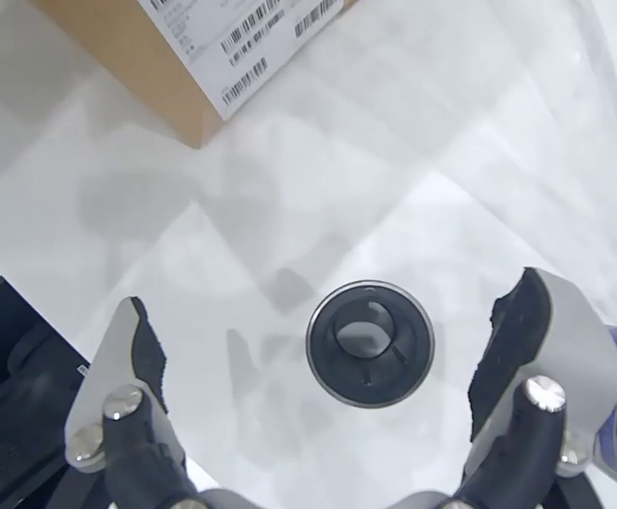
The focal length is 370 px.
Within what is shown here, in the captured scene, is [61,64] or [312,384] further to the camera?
[61,64]

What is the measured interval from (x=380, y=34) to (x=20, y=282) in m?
0.281

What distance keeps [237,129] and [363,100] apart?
0.263 feet

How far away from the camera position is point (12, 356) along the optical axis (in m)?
0.597

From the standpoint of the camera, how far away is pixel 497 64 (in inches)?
8.58

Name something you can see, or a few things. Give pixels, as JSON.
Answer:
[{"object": "small black ring", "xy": [369, 344]}]

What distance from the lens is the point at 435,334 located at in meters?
0.205

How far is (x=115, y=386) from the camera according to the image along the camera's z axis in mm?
86

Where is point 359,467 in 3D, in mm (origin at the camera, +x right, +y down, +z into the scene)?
(28, 126, 203)

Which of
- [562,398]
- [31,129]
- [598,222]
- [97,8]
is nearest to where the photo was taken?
[562,398]

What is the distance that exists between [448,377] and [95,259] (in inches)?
9.03

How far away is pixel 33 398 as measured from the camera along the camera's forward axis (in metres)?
0.562

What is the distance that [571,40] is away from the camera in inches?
8.33

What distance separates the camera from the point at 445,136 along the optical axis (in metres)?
0.218

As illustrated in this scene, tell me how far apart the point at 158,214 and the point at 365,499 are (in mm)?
214

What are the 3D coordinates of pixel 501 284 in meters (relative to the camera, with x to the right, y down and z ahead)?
(0.110, 0.017, 0.202)

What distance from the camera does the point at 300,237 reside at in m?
0.224
